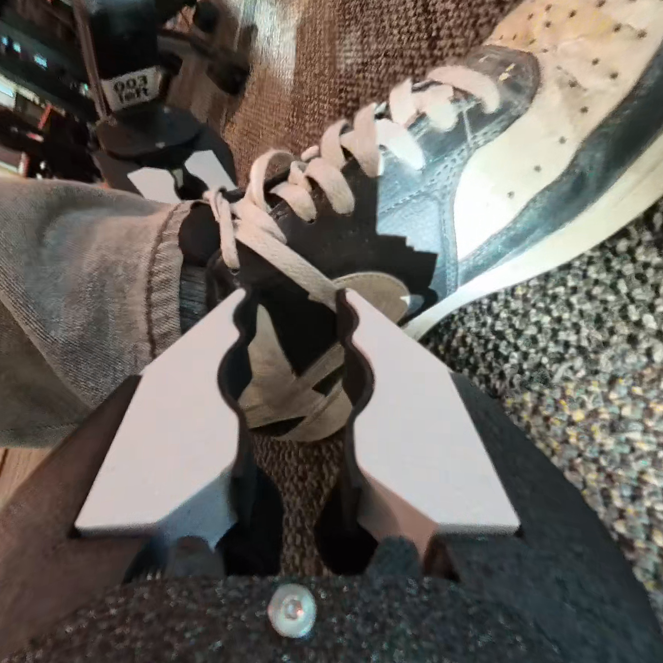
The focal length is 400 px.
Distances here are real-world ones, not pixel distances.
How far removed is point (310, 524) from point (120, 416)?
19.1 centimetres

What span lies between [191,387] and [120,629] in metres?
0.05

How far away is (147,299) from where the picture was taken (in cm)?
15.1

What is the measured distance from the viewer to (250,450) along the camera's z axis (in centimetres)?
7.6

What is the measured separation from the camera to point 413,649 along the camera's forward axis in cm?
4.7

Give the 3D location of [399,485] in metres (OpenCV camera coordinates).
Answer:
(0.011, 0.027, 0.070)

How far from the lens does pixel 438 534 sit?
6.4 cm

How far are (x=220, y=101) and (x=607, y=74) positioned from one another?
76.8 cm

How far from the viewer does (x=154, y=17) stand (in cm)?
23.2

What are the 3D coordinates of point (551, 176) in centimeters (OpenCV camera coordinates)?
(7.0, -5.0, 13.6)

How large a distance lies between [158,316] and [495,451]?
4.96 inches

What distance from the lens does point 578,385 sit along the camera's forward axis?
153mm

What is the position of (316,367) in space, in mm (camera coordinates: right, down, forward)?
(-7, 17, 177)

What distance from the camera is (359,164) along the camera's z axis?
145 millimetres

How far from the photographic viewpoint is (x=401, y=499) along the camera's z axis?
6.7 cm

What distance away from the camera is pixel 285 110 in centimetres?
46.7

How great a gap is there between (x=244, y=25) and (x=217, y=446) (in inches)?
36.71
